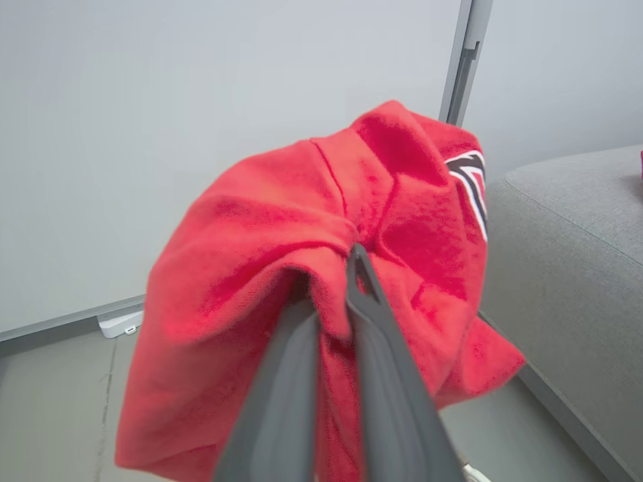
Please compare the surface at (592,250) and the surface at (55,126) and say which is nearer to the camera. the surface at (592,250)
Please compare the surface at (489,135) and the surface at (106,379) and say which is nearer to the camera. the surface at (106,379)
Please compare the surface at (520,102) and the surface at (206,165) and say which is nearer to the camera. the surface at (206,165)
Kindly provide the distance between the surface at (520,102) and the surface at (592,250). around 53.9 cm
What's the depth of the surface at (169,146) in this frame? around 53.8 cm
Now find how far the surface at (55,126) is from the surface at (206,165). around 20.8 cm
